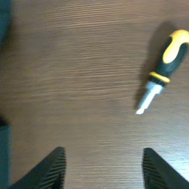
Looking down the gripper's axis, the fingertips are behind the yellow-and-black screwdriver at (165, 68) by 14.0 cm.
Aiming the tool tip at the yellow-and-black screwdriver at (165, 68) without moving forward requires 7.9 cm right and 1.0 cm up.
